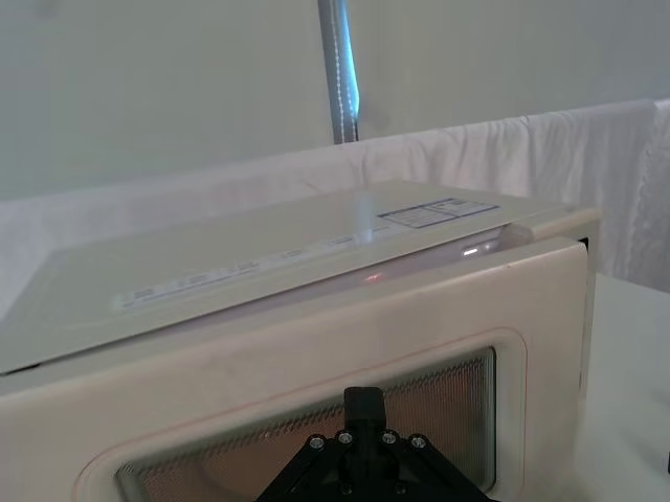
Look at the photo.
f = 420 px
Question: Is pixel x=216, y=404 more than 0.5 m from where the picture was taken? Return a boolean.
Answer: False

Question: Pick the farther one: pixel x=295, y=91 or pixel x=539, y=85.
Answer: Pixel x=539, y=85 is farther.

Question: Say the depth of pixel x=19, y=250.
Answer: Maybe 0.477 m.

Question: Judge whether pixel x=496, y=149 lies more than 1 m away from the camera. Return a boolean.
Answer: False

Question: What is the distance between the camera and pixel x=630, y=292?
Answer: 0.692 m or so.

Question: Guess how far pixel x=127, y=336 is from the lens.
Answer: Roughly 0.212 m from the viewpoint.

